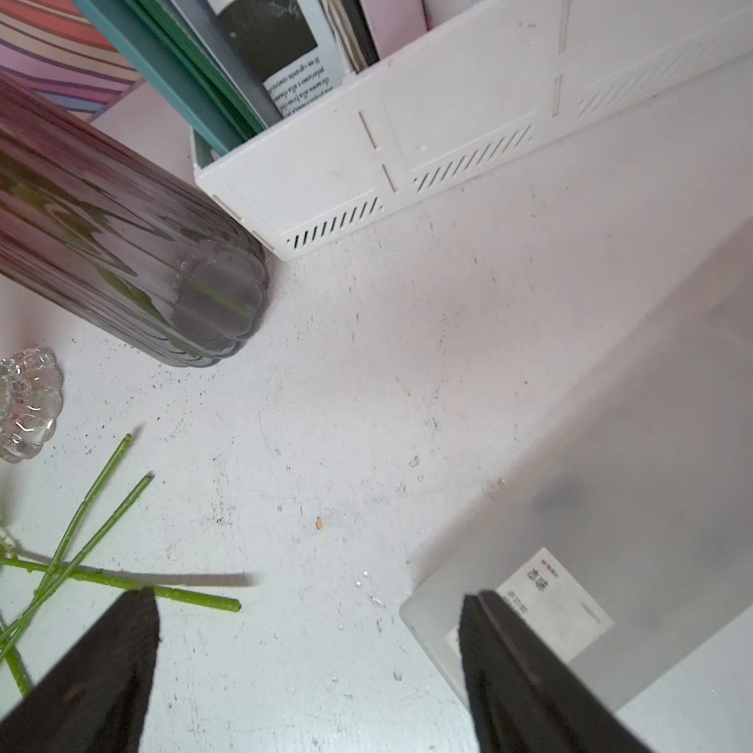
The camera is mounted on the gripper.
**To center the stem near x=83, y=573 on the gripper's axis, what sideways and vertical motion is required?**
17.2cm to the left and 17.1cm down

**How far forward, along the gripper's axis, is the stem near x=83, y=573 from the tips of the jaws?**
about 15.1cm

